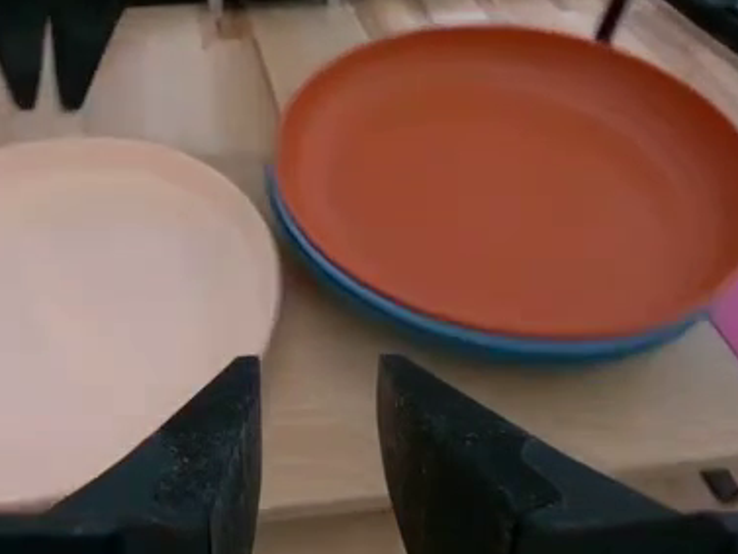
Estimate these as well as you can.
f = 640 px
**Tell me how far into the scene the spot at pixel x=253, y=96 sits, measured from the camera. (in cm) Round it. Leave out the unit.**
45

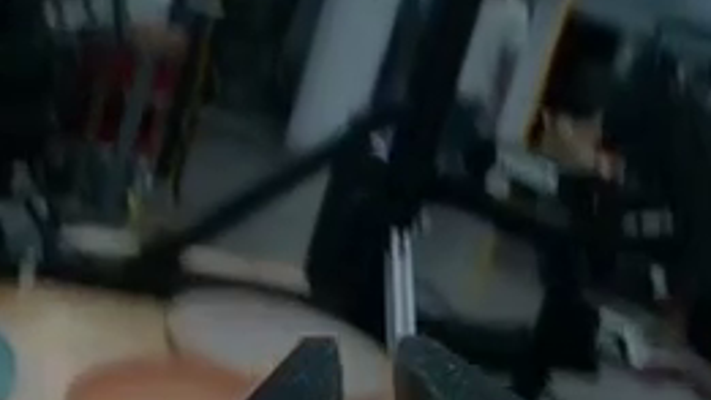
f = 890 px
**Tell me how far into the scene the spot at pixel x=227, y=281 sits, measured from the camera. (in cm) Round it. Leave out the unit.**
87

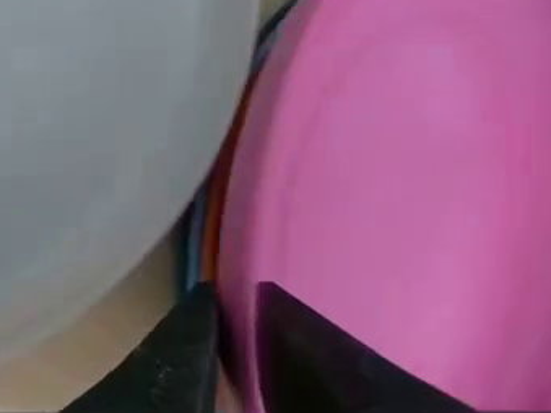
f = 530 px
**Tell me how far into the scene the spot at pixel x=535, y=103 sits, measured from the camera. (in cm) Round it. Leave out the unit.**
21

